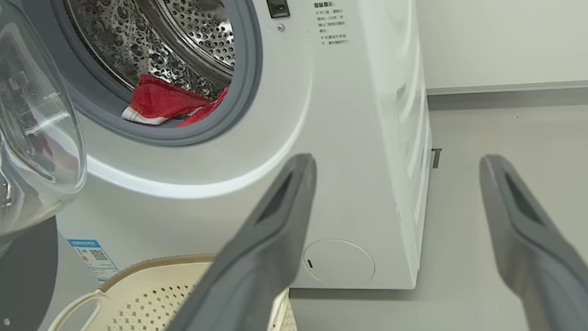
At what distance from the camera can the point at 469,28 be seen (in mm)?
907

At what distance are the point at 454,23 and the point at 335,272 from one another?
2.117 feet

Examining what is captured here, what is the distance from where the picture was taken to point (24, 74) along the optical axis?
0.454m

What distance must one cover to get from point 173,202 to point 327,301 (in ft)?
0.899

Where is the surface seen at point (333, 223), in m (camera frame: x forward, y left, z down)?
(0.570, -0.054, 0.078)

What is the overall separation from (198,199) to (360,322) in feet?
0.951

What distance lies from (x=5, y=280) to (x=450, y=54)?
899mm

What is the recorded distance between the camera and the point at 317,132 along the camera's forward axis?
0.496m

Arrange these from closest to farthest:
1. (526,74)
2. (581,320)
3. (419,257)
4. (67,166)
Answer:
1. (581,320)
2. (67,166)
3. (419,257)
4. (526,74)

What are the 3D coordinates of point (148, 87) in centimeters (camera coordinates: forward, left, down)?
(66.1, 20.7, -11.4)

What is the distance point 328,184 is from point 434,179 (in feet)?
1.316

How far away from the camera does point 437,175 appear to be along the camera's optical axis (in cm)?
85.7

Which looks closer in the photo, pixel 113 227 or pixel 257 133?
pixel 257 133

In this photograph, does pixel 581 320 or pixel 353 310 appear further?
pixel 353 310

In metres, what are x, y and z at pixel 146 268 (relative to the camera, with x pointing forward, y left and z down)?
(0.645, 0.204, 0.146)

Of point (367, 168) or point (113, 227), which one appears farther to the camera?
point (113, 227)

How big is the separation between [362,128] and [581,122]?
0.700 metres

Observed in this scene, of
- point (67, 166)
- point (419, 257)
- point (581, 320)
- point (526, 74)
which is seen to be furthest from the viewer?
point (526, 74)

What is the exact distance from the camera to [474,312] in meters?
0.554

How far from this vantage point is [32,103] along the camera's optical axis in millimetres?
453

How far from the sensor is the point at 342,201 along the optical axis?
21.45 inches

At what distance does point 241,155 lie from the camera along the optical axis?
569 millimetres

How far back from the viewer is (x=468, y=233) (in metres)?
0.687
